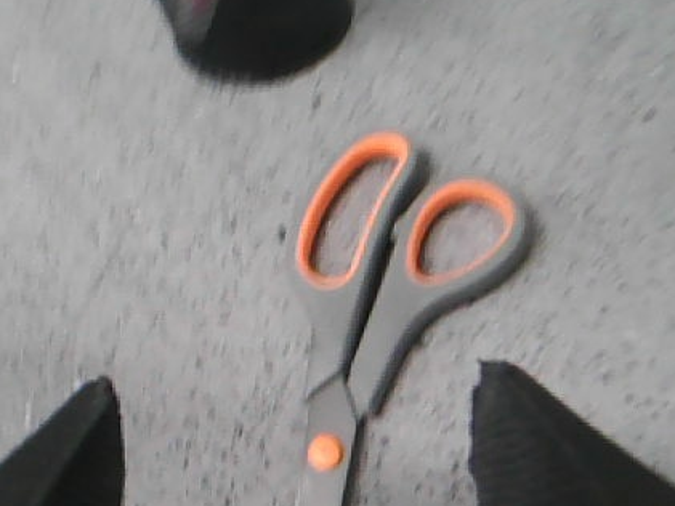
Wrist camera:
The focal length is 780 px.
Does 39mm of forward motion undershoot the orange pivot near 324,453, in terms of where the gripper's fingertips end up?
A. Yes
B. No
A. Yes
Is the gap between the gripper fingertips and the scissors near 371,309 larger than 310mm, measured in a straight line?
A. Yes
B. No
B. No
Moving the scissors near 371,309 toward the orange pivot near 324,453: up or down, as seen in the picture?
A. up
B. down
B. down
